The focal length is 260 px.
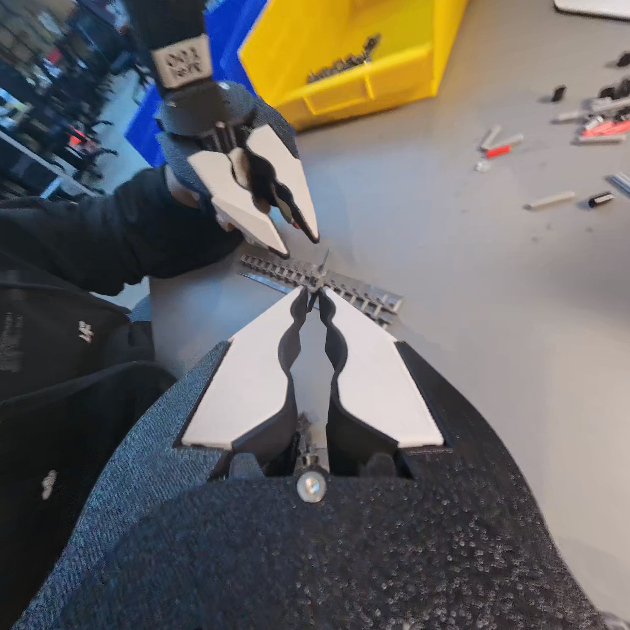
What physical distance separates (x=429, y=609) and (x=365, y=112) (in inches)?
15.33

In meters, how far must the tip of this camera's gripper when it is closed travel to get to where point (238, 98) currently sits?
0.17

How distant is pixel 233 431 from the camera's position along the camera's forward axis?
6.5 centimetres

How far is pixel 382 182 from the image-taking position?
0.26m

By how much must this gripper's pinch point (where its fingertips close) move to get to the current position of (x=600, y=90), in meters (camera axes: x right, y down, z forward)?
(0.212, -0.153, 0.044)

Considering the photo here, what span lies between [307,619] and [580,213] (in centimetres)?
24.5

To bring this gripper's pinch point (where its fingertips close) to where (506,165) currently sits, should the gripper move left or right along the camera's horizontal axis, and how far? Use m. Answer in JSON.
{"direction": "right", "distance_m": 0.151}

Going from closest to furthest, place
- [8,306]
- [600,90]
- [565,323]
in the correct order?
[565,323]
[600,90]
[8,306]

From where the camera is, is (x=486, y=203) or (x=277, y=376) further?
(x=486, y=203)

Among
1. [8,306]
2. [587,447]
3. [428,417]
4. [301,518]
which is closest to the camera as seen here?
[301,518]

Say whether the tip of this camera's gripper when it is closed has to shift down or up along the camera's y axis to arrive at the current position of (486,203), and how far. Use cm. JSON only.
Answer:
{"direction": "up", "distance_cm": 7.2}

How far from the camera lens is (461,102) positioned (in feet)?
0.84

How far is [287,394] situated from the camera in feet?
0.25

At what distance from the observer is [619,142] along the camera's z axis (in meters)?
0.18

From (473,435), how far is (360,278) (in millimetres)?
178

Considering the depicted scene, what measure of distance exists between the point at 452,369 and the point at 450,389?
10.8cm

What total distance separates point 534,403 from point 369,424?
136 mm

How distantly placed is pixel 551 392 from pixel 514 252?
0.304 feet

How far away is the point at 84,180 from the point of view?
149.37 inches

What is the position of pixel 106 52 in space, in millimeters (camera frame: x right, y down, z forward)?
(-2786, -3510, 3532)

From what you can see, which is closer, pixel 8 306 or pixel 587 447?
pixel 587 447

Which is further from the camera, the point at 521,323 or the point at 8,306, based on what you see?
the point at 8,306

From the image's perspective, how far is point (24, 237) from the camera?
12.23 inches

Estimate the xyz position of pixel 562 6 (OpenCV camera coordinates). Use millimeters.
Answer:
(222, -277, 237)

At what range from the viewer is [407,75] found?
0.816ft

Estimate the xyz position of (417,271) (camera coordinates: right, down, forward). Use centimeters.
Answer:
(8.1, -3.4, 20.9)

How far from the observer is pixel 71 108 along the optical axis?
3.92 meters
